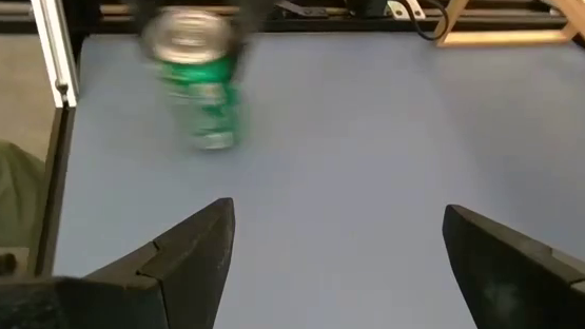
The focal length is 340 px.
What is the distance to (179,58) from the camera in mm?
264

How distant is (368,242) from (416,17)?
0.345 meters

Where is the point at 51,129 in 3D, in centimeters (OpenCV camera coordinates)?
(-24.0, -3.5, 34.9)

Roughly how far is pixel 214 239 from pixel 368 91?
1.234 ft

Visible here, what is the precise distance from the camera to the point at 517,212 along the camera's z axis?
1.187ft

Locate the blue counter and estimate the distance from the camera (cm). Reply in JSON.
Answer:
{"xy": [391, 128], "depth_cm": 40.1}

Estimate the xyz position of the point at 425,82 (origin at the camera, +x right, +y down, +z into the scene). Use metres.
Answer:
(0.178, -0.110, 0.448)

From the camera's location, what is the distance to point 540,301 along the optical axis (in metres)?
0.065

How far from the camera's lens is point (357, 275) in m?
0.309

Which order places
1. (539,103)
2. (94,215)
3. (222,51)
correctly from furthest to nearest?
(539,103) > (94,215) > (222,51)

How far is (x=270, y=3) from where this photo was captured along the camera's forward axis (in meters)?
0.233

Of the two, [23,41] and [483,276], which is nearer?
[483,276]

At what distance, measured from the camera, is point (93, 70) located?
1.278 ft

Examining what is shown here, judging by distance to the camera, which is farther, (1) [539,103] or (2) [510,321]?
(1) [539,103]

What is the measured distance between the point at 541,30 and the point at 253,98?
1.615 ft

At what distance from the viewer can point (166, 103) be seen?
1.237 feet

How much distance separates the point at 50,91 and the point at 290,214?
280mm

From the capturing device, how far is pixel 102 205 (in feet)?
1.031
